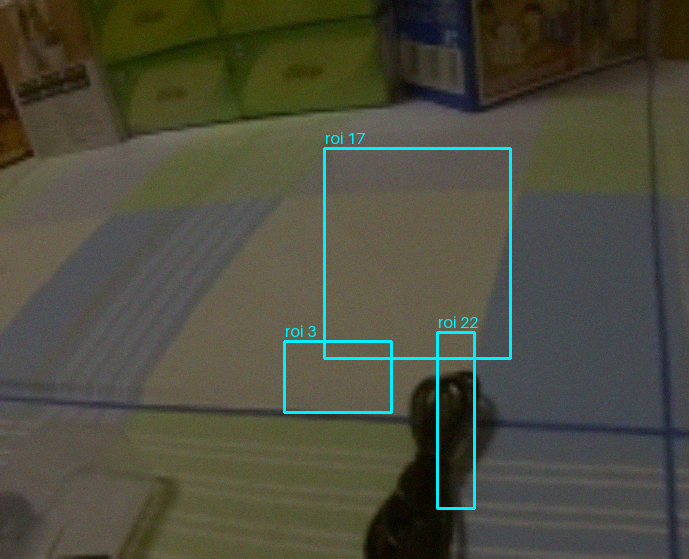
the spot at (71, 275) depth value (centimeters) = 39
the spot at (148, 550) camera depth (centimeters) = 21
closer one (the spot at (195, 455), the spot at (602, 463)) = spot at (602, 463)
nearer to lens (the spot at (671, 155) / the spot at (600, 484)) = spot at (600, 484)
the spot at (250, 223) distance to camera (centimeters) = 38
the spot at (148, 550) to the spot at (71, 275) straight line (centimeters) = 24
